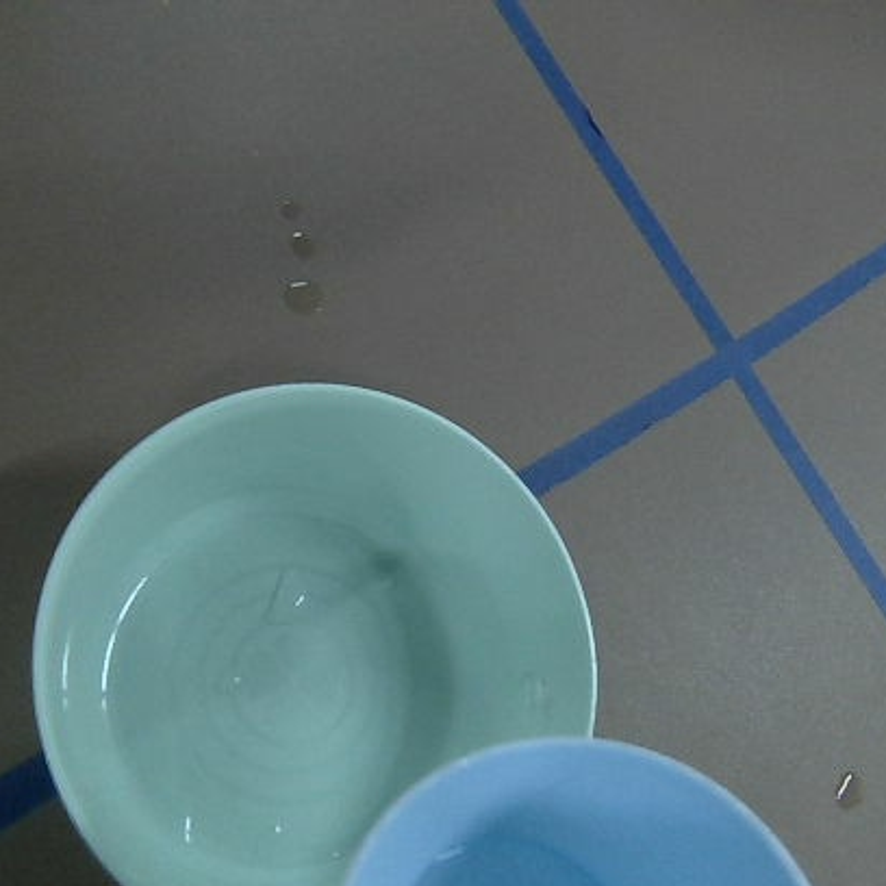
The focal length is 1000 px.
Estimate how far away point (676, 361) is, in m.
0.33
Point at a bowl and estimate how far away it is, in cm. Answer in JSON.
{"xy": [307, 602], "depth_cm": 24.8}
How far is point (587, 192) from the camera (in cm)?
33.4
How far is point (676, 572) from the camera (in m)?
0.31
